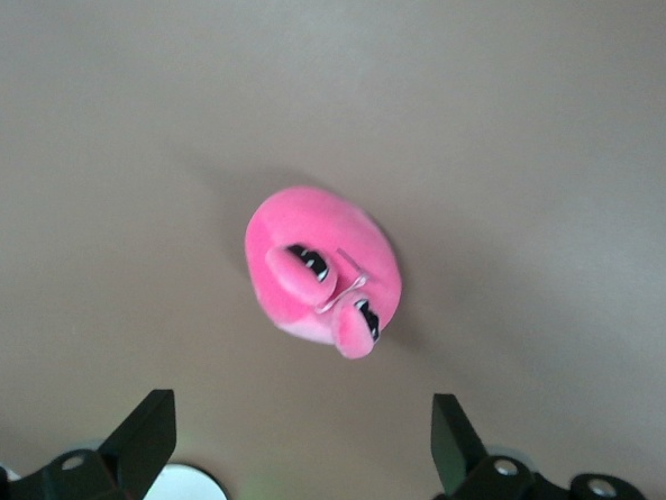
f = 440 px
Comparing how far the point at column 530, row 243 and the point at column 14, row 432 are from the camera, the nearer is the point at column 530, row 243.
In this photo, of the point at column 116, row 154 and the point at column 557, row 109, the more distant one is the point at column 116, row 154.
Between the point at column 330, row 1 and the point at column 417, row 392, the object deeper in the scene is the point at column 417, row 392.
